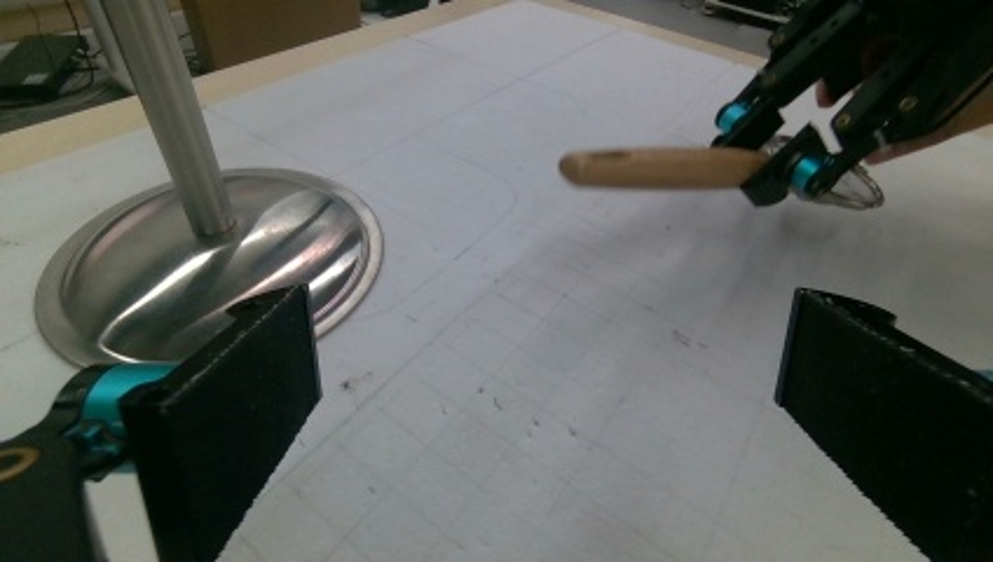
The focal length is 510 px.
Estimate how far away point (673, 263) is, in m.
0.269
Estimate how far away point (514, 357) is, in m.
0.215
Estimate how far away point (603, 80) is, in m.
0.436
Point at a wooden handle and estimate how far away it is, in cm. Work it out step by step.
Pixel: (663, 169)
Edge pixels: (663, 148), (663, 188)
Size in pixels = 188 - 148 = 40 px
Physical size ≈ 1.8 cm
Distance from the camera = focal length × physical size / size in pixels = 510 × 1.8 / 40 = 22.9 cm
